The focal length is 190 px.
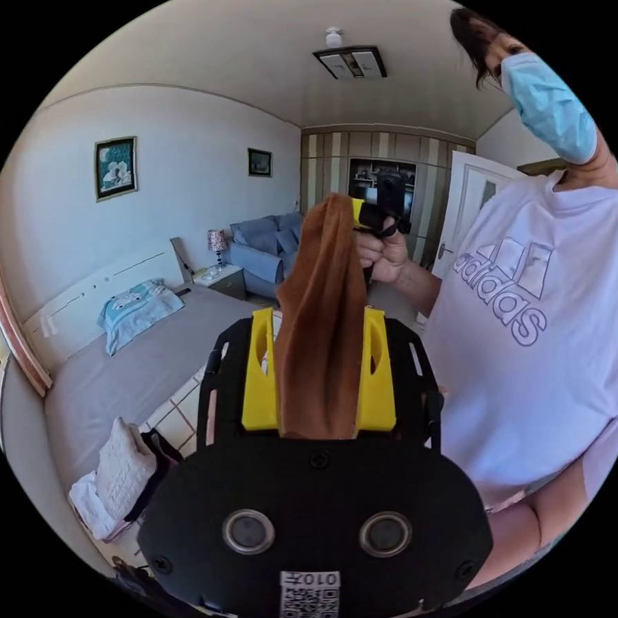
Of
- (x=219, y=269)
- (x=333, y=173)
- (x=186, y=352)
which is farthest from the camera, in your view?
(x=333, y=173)

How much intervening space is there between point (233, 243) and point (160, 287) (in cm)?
121.3

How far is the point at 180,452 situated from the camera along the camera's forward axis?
0.590 m

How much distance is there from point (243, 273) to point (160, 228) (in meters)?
1.281

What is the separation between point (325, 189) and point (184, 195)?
314.3cm

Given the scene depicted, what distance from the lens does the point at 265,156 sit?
2869 millimetres

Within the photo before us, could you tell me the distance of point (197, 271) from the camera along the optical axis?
238.3 cm

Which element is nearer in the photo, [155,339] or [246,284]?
[155,339]

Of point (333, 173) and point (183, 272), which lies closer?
point (183, 272)

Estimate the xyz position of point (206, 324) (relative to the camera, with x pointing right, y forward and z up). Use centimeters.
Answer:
(-81.2, 141.2, -11.8)

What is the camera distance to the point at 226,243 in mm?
2479

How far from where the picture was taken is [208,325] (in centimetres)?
139.5

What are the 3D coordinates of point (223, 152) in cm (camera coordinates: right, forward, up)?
(-126.9, 213.0, 230.9)

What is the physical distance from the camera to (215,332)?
4.355ft

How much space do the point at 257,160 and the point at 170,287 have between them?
2.585 m

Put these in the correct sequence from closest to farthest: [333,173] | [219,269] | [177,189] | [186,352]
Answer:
1. [186,352]
2. [177,189]
3. [219,269]
4. [333,173]

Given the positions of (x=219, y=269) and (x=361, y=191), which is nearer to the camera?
(x=219, y=269)

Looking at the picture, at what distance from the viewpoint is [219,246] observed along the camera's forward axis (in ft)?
7.830

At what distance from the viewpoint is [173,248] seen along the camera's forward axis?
6.358 feet

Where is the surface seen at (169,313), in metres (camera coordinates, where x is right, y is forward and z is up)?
(-1.301, 1.534, -0.041)

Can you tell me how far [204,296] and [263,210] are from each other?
2.230 m

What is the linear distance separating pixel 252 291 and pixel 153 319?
1484 mm

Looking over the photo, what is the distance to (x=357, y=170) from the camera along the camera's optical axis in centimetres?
374.0
